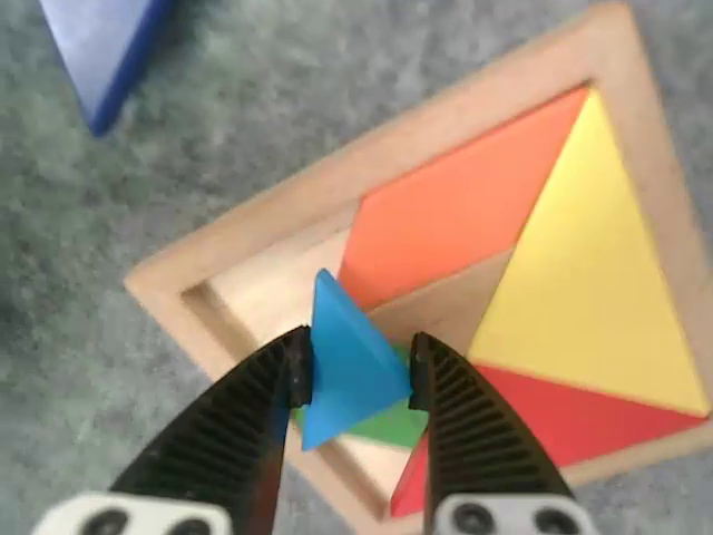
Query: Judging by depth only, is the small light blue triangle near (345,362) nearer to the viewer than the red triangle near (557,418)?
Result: Yes
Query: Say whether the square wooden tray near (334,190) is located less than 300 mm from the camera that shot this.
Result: Yes
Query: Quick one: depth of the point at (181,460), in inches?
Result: 3.3 in
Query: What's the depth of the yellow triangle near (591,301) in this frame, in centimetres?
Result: 12.4 cm
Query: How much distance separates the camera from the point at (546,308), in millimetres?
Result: 125 mm
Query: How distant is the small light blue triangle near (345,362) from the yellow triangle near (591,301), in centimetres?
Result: 6.2 cm
